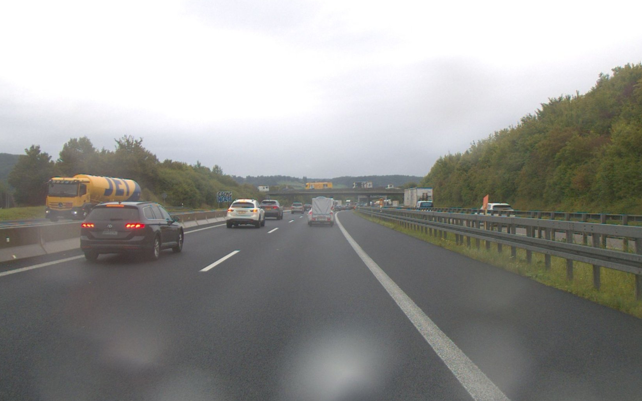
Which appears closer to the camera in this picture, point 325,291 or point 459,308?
point 459,308

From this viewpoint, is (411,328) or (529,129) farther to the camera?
(529,129)

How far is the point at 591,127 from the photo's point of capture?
60.5m

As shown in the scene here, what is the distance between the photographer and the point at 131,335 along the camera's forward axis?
7303 millimetres

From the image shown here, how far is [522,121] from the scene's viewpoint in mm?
79390

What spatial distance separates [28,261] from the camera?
16.0 meters

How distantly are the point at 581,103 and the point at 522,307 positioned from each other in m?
64.9

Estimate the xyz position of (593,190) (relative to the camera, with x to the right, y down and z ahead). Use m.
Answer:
(22.34, -0.76, 51.08)

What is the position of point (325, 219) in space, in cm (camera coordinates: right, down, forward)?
(27, 120, 4057)

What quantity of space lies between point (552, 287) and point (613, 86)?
60.4m

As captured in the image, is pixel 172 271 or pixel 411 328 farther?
pixel 172 271

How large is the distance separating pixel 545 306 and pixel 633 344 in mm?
2565

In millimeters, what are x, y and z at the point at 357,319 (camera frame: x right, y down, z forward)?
(483, 1500, 8324)

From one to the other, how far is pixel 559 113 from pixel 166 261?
192ft

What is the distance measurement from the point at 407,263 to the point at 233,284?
5.87 m

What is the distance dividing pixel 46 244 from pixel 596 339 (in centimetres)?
1483

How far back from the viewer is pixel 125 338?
714cm

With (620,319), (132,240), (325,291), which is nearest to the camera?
(620,319)

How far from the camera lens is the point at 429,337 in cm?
731

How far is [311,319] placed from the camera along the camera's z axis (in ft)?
27.2

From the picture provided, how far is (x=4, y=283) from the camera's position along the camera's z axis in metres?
11.9

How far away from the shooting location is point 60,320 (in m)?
8.16

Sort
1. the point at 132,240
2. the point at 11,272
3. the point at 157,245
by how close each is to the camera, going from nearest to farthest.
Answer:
the point at 11,272
the point at 132,240
the point at 157,245
